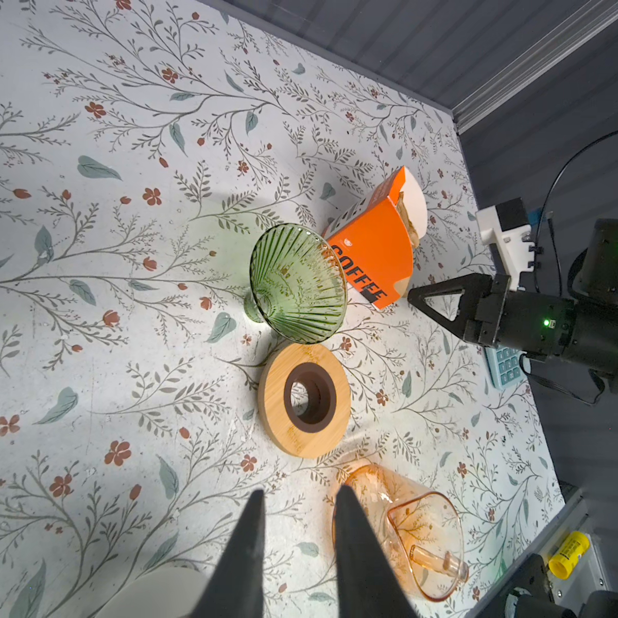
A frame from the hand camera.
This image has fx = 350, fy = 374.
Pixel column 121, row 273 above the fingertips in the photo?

Yes.

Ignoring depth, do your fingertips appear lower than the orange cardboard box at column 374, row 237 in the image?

Yes.

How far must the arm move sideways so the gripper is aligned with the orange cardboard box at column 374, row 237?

8.0 centimetres right.

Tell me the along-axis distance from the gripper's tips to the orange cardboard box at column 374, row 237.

Approx. 28.6 centimetres.

